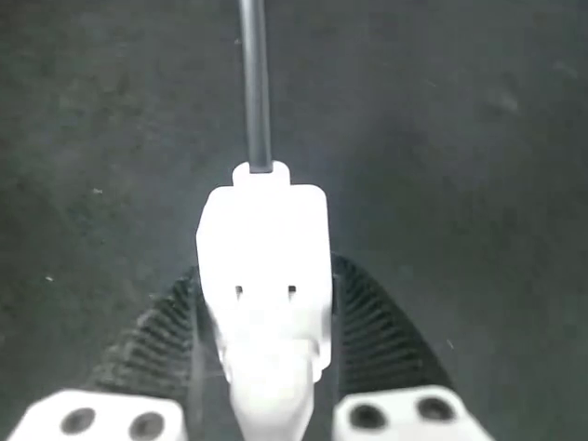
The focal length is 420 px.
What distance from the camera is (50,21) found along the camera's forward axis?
0.443ft

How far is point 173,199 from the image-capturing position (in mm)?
158

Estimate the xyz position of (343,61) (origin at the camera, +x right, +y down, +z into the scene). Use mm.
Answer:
(17, -53, 141)

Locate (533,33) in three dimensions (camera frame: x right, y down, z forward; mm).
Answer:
(78, -61, 139)

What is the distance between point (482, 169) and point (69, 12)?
5.92 inches

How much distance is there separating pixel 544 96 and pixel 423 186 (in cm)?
5.0

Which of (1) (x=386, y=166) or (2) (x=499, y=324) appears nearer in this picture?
(1) (x=386, y=166)

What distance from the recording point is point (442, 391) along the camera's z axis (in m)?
0.081

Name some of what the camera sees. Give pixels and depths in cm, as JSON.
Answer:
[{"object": "white connector", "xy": [264, 248], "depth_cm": 10.7}]

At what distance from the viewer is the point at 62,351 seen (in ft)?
0.598

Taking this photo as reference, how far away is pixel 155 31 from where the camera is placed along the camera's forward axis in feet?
0.449

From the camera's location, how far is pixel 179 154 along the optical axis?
0.152m

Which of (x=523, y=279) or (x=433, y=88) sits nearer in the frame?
(x=433, y=88)

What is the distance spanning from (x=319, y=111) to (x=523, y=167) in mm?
77

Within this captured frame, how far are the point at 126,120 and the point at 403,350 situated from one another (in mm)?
117

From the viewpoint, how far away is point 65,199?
0.158 meters

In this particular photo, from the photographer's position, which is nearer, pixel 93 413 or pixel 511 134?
pixel 93 413

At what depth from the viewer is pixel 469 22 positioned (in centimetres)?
13.7
